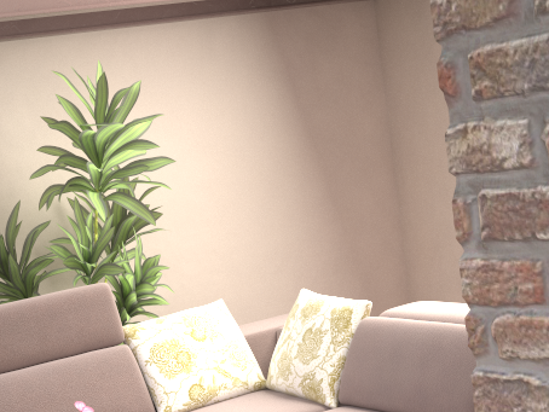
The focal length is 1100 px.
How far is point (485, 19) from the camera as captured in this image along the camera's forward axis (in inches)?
50.8

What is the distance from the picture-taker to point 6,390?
4.10 metres

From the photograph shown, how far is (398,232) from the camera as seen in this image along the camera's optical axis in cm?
638

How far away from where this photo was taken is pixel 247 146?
5.87m

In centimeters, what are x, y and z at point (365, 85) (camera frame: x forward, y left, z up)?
(628, -49, 64)

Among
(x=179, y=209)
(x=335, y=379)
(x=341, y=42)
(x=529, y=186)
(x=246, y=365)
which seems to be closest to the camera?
(x=529, y=186)

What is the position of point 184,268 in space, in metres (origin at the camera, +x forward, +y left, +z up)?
(5.66, 0.46, -0.32)

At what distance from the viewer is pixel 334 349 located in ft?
13.8

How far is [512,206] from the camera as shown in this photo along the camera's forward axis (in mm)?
1293

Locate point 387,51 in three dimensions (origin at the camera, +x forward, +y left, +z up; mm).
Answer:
(6273, -607, 816)

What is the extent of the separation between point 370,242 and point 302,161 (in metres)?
0.63

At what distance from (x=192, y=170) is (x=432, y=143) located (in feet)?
4.30

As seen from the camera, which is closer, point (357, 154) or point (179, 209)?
point (179, 209)

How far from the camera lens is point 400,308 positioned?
422cm

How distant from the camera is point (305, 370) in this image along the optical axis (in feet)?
14.0

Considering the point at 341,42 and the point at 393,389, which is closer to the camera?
the point at 393,389

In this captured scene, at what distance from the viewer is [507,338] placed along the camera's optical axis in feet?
4.35

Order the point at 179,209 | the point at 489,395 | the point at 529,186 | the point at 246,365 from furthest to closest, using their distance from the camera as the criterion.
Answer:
the point at 179,209, the point at 246,365, the point at 489,395, the point at 529,186

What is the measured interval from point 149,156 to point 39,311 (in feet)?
4.82

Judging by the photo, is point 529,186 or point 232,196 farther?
point 232,196

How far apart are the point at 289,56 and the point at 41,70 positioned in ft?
4.54

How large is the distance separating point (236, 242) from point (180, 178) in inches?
18.0

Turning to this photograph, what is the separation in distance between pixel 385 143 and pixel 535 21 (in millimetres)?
5117
